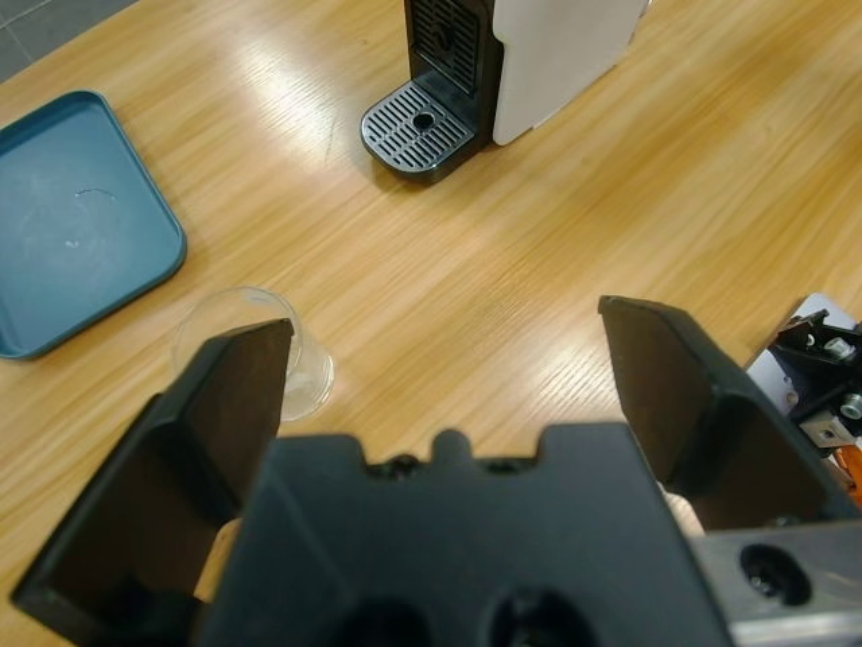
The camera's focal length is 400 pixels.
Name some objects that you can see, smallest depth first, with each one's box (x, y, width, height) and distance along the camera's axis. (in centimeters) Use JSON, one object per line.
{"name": "black and white coffee machine", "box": [361, 0, 288, 183], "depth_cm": 28.7}
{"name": "blue tray", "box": [0, 92, 186, 267], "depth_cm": 33.4}

